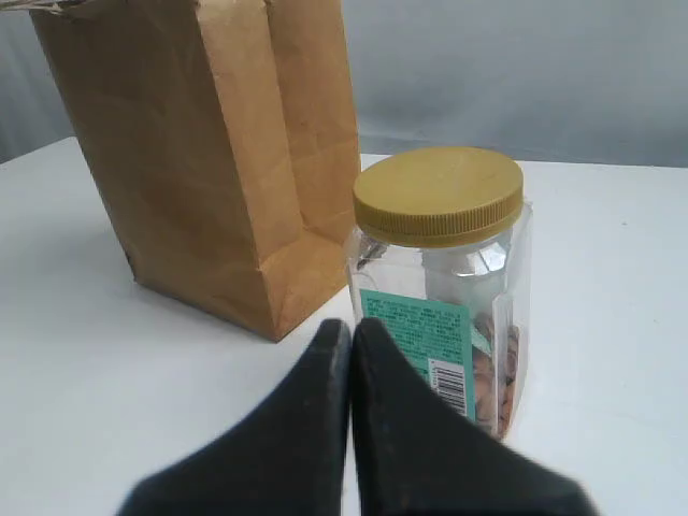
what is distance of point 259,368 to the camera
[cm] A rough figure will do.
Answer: It's about 42 cm away.
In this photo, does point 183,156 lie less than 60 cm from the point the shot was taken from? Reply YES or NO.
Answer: YES
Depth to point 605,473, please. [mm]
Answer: The depth is 303 mm.
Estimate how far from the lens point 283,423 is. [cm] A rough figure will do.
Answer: Estimated at 7 cm.
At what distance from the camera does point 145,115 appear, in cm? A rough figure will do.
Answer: The depth is 40 cm.
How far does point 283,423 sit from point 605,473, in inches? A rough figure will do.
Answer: About 12 in apart.
